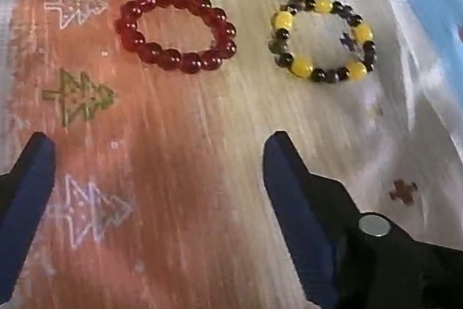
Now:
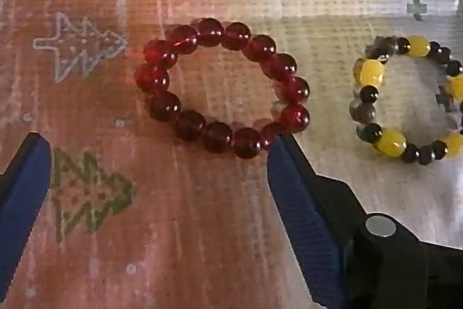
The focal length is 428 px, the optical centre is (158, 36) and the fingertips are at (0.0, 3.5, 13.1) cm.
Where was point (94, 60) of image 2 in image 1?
[86, 15]
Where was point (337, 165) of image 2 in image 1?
[261, 83]
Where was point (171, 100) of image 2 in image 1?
[138, 36]
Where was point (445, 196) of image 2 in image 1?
[354, 109]
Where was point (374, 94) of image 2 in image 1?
[286, 34]
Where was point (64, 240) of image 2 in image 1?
[67, 126]
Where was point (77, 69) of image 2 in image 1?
[74, 20]
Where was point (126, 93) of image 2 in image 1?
[107, 35]
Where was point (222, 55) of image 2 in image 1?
[174, 12]
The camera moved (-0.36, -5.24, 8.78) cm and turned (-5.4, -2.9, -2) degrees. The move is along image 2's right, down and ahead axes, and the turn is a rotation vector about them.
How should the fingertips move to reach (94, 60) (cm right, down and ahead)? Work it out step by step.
In image 1: (86, 15)
Lens distortion: small
Without the rotation = (86, 15) rotated by (5.4, 2.9, 2) degrees = (109, -28)
Disparity in y = -28 - 60 = -88 px
Pixels from centre = -28 - 36 = -64 px
Depth = (focal length * move down - pixels from centre * move ahead) / disparity = (428 * (-5.24) - (-64) * 8.78) / (-88) = (-2242.72 - (-561.92)) / (-88) = -1680.8 / (-88) = 19.1 cm
Right of the camera = (x - centre x) * depth / focal length = (94 - 158) * 19.1 / 428 = -2.9 cm
Down from the camera = (y - centre y) * depth / focal length = (60 - 36) * 19.1 / 428 = 1.1 cm
From the fingertips = (right, down, depth) - fingertips = (-2.9, 1.1, 19.1) - (0.0, 3.5, 13.1) = (-2.9, -2.4, 6.0) cm
Would closing now pinch that exact spot? no
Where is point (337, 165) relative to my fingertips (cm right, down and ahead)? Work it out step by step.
In image 1: (261, 83)
Lens distortion: too large to triangulate
Depth: about 17.5 cm
Right of the camera: about 8.1 cm
Down from the camera: about 5.8 cm
From the fingertips = (right, down, depth) - fingertips = (8.1, 5.8, 17.5) - (0.0, 3.5, 13.1) = (8.1, 2.3, 4.4) cm
Would closing now pinch that exact spot? no
